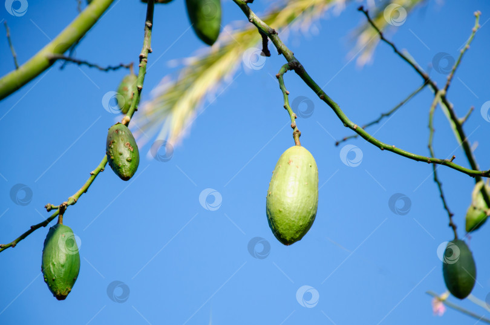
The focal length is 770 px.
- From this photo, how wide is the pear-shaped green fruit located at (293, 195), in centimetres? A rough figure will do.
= 7
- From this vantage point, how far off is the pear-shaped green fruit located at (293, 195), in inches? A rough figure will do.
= 45
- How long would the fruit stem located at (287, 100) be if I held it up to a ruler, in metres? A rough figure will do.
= 0.12
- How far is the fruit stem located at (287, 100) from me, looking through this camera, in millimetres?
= 1170
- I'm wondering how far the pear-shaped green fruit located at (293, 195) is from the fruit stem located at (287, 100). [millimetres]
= 148
